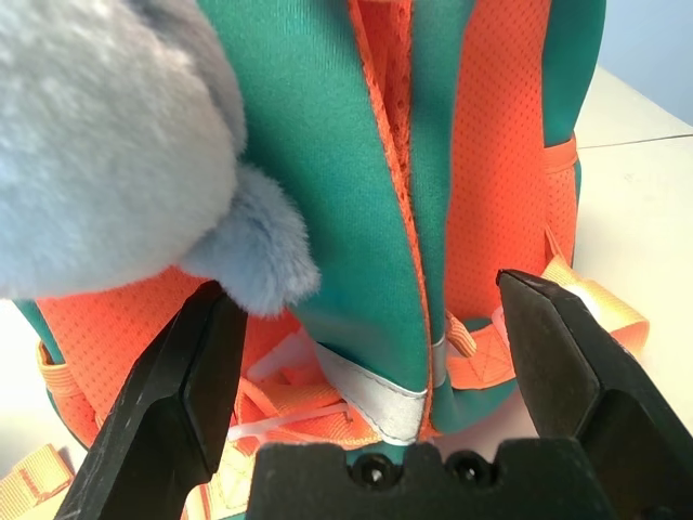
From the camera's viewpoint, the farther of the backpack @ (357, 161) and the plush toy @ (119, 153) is the backpack.
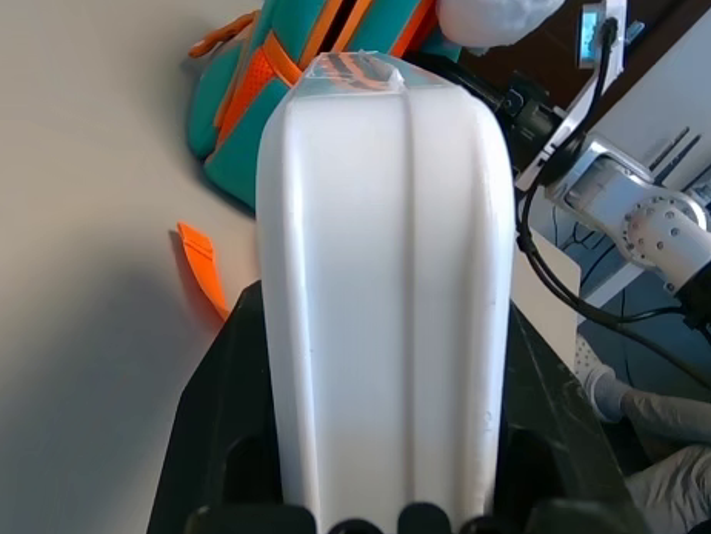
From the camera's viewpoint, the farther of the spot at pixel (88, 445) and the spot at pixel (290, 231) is the spot at pixel (88, 445).
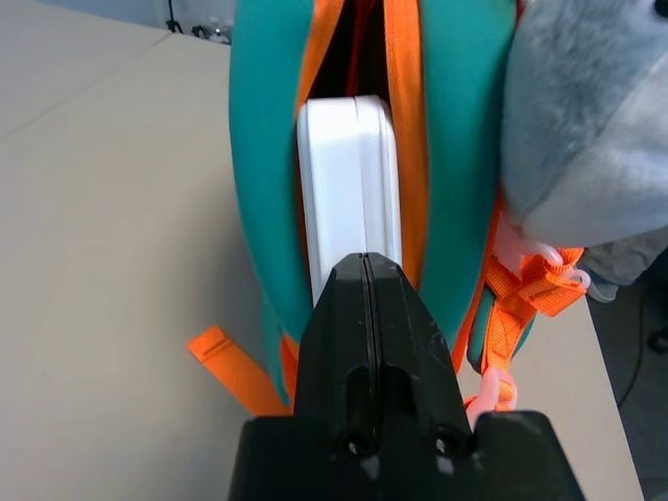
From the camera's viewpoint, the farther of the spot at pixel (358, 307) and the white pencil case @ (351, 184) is the white pencil case @ (351, 184).
